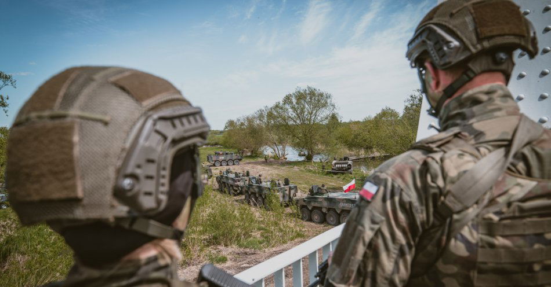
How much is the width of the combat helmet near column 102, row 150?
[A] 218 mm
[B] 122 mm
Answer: A
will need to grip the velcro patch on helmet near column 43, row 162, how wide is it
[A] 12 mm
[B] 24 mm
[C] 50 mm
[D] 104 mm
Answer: D
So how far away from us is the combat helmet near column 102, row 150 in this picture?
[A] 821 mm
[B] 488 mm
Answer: B
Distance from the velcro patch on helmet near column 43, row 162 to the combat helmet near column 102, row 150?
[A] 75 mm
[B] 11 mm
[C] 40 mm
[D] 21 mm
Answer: A
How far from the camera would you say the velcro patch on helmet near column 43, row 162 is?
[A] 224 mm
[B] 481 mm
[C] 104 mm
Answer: B
